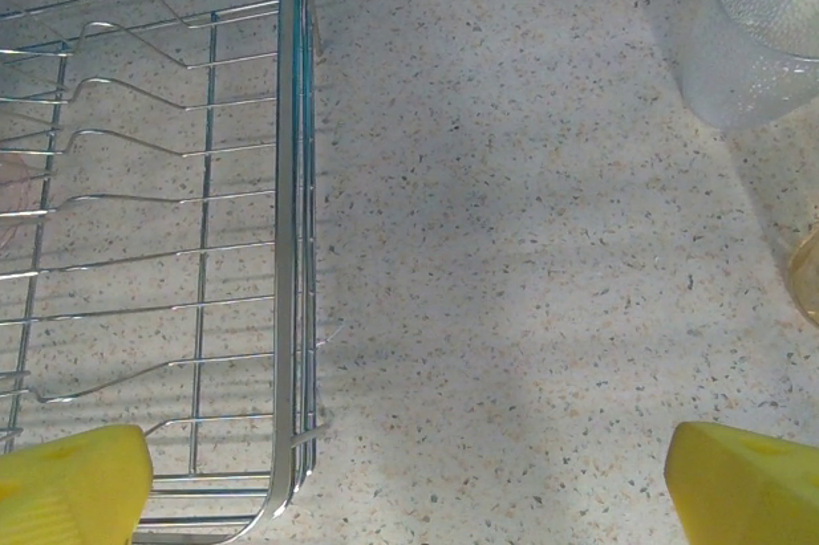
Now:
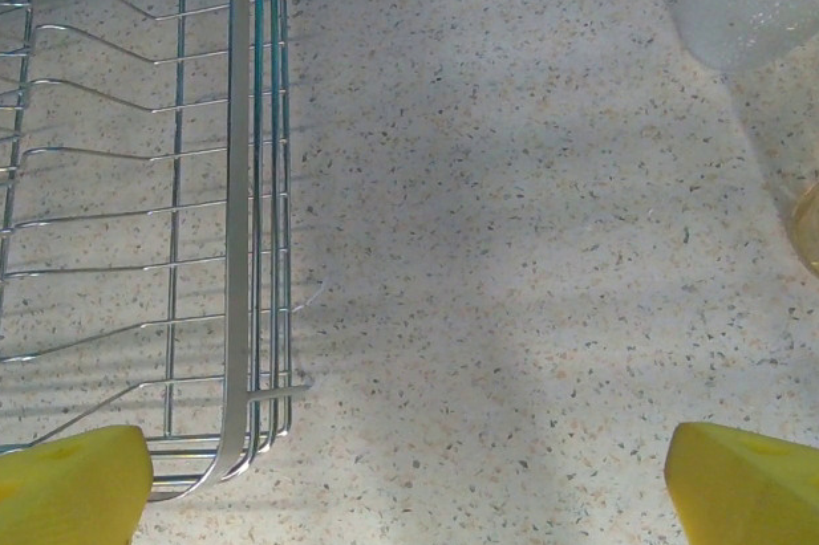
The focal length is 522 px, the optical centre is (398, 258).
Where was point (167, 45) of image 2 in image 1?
[195, 87]
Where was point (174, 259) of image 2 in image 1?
[202, 296]
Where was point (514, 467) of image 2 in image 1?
[528, 502]
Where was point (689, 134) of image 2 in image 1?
[692, 187]
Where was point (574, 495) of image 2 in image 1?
[586, 530]
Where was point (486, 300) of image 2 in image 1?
[501, 340]
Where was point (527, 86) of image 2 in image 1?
[540, 137]
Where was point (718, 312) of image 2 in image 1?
[721, 355]
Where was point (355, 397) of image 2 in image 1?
[374, 432]
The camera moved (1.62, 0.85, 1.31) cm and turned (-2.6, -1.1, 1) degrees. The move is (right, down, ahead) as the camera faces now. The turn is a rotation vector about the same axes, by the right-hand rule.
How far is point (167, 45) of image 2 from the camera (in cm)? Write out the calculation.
In image 1: (195, 87)
Lens distortion: small
Corrected for the turn = (195, 87) rotated by (2.6, 1.1, -1) degrees = (200, 65)
Disparity in x = 200 - 167 = 33 px
Pixels from centre = 200 - 398 = -198 px
Depth = (focal length * move right - pixels from centre * move ahead) / disparity = (522 * 1.62 - (-198) * 1.31) / 33 = (845.64 - (-259.38)) / 33 = 1105.02 / 33 = 33.5 cm
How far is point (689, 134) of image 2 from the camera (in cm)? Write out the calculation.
In image 1: (692, 187)
Lens distortion: small
Corrected for the turn = (692, 187) rotated by (2.6, 1.1, -1) degrees = (706, 156)
Disparity in y = 156 - 134 = 22 px
Pixels from centre = 156 - 258 = -102 px
Depth = (focal length * move down - pixels from centre * move ahead) / disparity = (522 * 0.85 - (-102) * 1.31) / 22 = (443.7 - (-133.62)) / 22 = 577.32 / 22 = 26.2 cm
